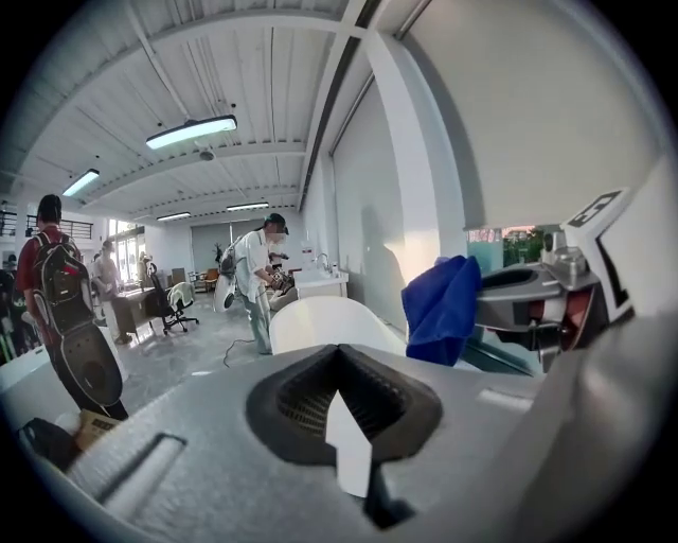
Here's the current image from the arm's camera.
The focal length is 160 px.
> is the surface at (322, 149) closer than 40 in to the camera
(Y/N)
N
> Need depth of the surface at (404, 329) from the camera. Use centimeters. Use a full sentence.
In camera coordinates, the surface at (404, 329) has a depth of 105.3 cm.
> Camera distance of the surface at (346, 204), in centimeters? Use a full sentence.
The camera sees the surface at (346, 204) at a depth of 187.7 cm.
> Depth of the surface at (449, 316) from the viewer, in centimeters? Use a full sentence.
The surface at (449, 316) has a depth from the camera of 11.7 cm.
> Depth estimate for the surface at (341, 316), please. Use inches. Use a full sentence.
Seen from the camera, the surface at (341, 316) lies at a depth of 47.4 in.
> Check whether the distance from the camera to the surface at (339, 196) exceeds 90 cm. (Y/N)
Y
